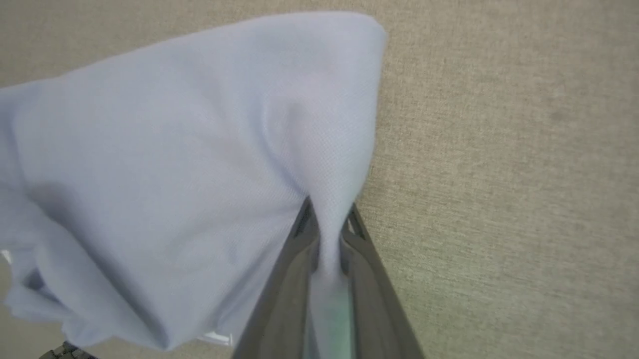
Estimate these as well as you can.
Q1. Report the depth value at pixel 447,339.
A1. 107 millimeters

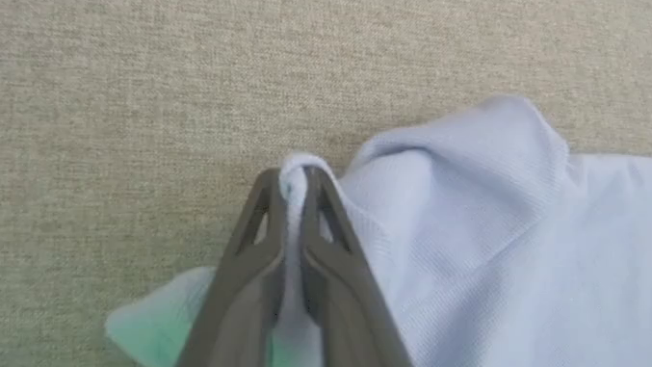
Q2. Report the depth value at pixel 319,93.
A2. 154 millimeters

